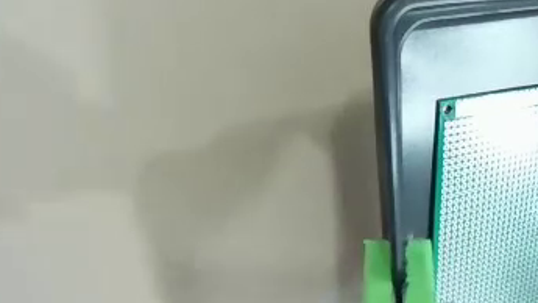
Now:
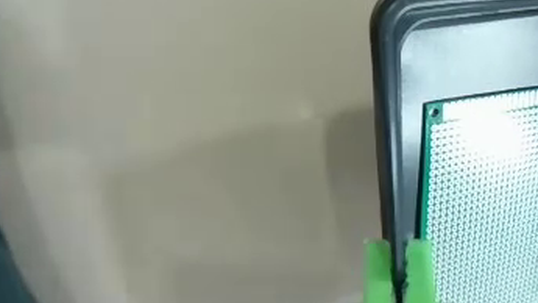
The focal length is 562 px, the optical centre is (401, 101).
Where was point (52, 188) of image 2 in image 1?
out of view
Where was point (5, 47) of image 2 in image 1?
out of view
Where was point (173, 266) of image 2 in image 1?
out of view
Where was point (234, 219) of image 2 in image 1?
out of view
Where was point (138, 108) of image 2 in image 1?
out of view
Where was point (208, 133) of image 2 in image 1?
out of view
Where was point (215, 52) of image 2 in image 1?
out of view
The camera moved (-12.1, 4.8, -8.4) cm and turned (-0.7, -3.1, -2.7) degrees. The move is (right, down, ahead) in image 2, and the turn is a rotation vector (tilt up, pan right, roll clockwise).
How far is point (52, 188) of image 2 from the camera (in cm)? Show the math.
Same point in image 1: out of view, so can't triangulate
Depth ≈ 17.2 cm
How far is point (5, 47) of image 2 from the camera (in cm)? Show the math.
Same point in image 1: out of view, so can't triangulate
Depth ≈ 15.3 cm
